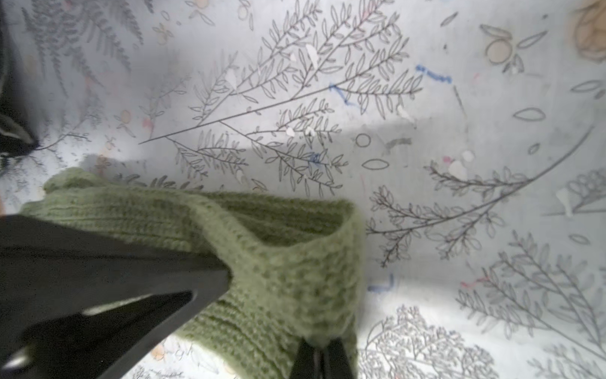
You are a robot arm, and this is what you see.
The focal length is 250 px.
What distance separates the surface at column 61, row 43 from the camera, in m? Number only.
0.189

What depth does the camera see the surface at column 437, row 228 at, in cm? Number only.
10.3

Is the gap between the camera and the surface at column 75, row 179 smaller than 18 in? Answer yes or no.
Yes.

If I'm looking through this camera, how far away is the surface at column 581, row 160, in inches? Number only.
3.1

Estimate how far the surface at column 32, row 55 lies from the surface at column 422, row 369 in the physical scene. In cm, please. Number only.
32.7

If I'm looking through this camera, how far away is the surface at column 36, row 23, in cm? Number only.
19.6

